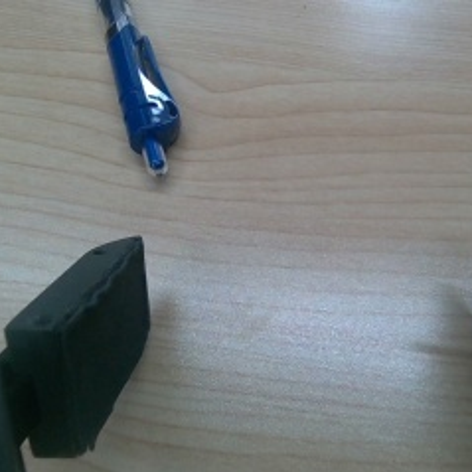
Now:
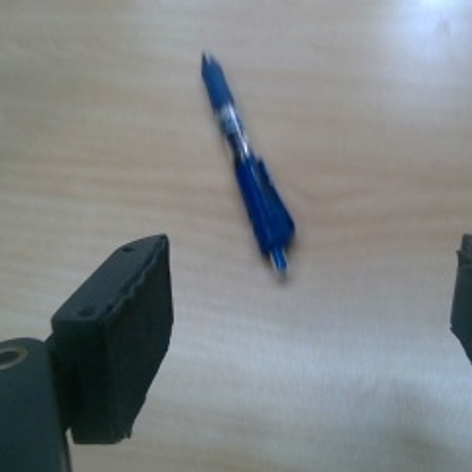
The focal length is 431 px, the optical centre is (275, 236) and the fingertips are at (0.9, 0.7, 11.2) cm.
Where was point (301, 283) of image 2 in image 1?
[183, 187]
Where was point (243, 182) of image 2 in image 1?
[118, 60]
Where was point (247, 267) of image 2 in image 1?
[116, 167]
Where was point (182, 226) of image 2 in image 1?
[36, 116]
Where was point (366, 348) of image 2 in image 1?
[258, 270]
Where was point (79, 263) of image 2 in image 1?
out of view
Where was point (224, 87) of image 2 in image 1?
out of view
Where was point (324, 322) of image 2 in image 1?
[210, 237]
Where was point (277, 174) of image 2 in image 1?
[166, 57]
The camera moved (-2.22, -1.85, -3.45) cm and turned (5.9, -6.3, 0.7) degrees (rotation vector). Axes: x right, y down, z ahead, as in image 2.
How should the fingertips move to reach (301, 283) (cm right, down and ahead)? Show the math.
Same point in image 1: (183, 187)
Lens distortion: small
Corrected for the turn = (183, 187) rotated by (-5.9, 6.3, -0.7) degrees = (232, 233)
Disparity in x = 232 − 301 = -69 px
Pixels from centre = 232 − 275 = -43 px
Depth = (focal length × move right − pixels from centre × move ahead) / disparity = (431 × (-2.22) − (-43) × (-3.45)) / (-69) = (-956.82 − 148.35) / (-69) = -1105.17 / (-69) = 16.0 cm
Right of the camera = (x − centre x) × depth / focal length = (301 − 275) × 16.0 / 431 = 1.0 cm
Down from the camera = (y − centre y) × depth / focal length = (283 − 236) × 16.0 / 431 = 1.7 cm
Offset = (right, down, depth) − fingertips = (1.0, 1.7, 16.0) − (0.9, 0.7, 11.2) = (0.1, 1.0, 4.8) cm
Between the fingers? no
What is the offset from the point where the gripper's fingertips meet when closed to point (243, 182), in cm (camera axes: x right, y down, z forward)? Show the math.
Same point in image 1: (118, 60)
Lens distortion: small
Corrected for the turn = (118, 60) rotated by (-5.9, 6.3, -0.7) degrees = (173, 116)
Disparity in x = 173 − 243 = -70 px
Pixels from centre = 173 − 275 = -102 px
Depth = (focal length × move right − pixels from centre × move ahead) / disparity = (431 × (-2.22) − (-102) × (-3.45)) / (-70) = (-956.82 − 351.9) / (-70) = -1308.72 / (-70) = 18.7 cm
Right of the camera = (x − centre x) × depth / focal length = (243 − 275) × 18.7 / 431 = -1.4 cm
Down from the camera = (y − centre y) × depth / focal length = (182 − 236) × 18.7 / 431 = -2.3 cm
Offset = (right, down, depth) − fingertips = (-1.4, -2.3, 18.7) − (0.9, 0.7, 11.2) = (-2.3, -3.0, 7.5) cm
Between the fingers? no
